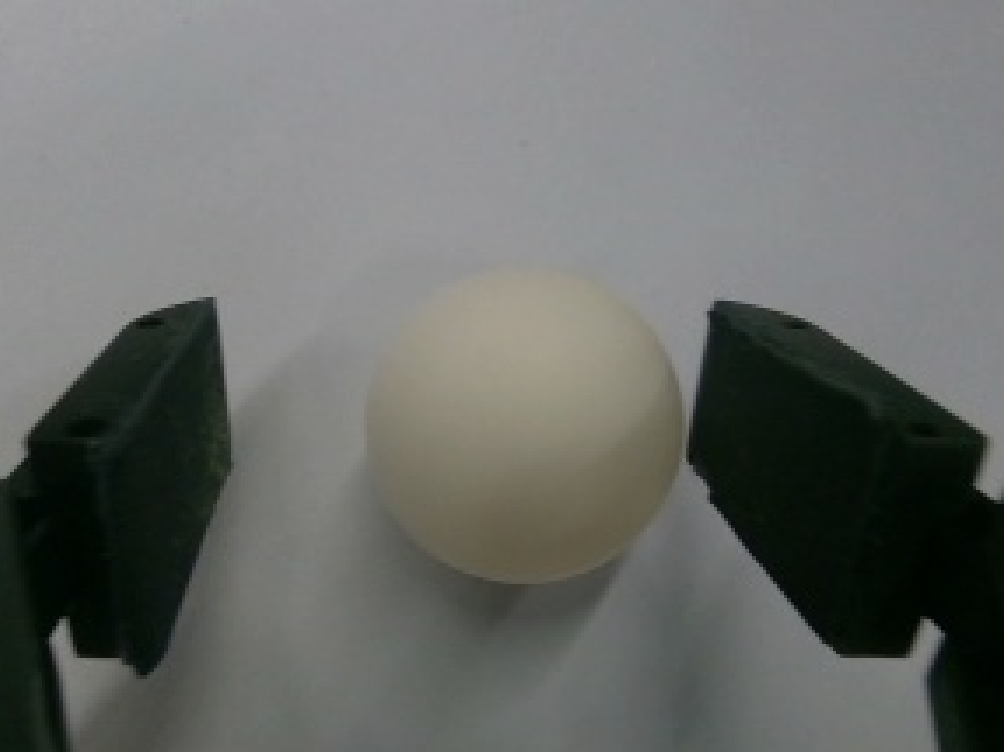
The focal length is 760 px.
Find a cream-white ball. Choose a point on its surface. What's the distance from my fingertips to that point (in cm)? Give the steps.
Where the fingertips would meet: at (445, 386), depth: about 10.8 cm
Cream-white ball: at (526, 424), depth: about 8.1 cm
Forward = object depth - fingertip depth = 8.1 - 10.8 = -2.7 cm
Right of the fingertips: about 0.8 cm
Down from the fingertips: about 0.5 cm
Total distance = sqrt(forward^2 + right^2 + down^2) = sqrt((-2.7)^2 + 0.8^2 + 0.5^2) = 2.9 cm
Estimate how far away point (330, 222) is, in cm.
13.1
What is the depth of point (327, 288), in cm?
12.6
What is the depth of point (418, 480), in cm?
8.8
